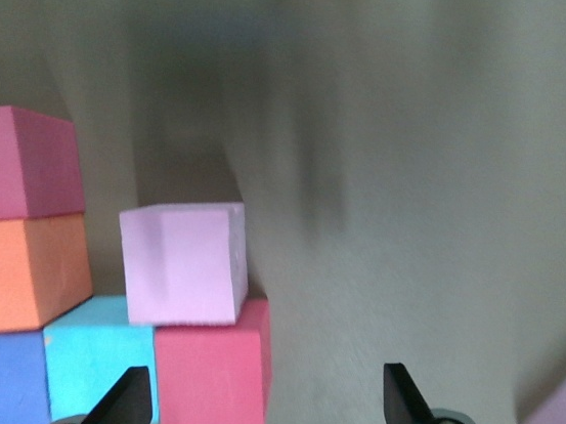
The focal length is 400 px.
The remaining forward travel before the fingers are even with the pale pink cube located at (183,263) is 5 cm.
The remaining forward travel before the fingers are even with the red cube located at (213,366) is 5 cm.
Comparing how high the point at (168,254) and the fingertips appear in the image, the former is higher.
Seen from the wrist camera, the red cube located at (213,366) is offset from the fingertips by 3 cm left.
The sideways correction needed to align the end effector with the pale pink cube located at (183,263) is 5 cm left.
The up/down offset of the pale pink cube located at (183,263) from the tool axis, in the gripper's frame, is 3 cm up.
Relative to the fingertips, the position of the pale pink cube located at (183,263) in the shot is higher.
